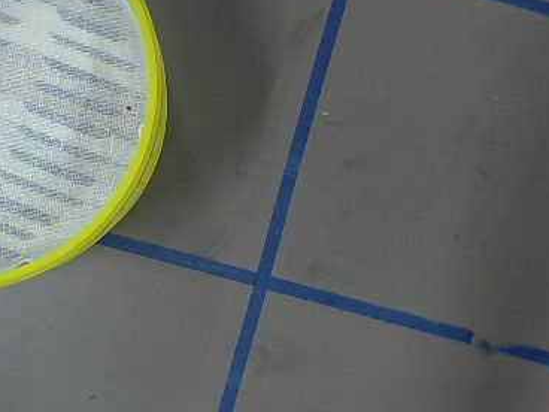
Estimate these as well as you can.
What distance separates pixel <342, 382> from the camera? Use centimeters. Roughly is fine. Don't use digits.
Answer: forty-nine centimetres
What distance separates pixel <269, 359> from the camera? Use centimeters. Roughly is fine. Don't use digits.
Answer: forty-eight centimetres
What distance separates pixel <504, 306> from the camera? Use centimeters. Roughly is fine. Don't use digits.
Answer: fifty centimetres
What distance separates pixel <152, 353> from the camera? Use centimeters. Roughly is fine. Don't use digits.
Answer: forty-seven centimetres
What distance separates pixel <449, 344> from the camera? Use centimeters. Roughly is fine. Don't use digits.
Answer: forty-nine centimetres
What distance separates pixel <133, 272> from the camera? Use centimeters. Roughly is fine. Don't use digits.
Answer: forty-seven centimetres
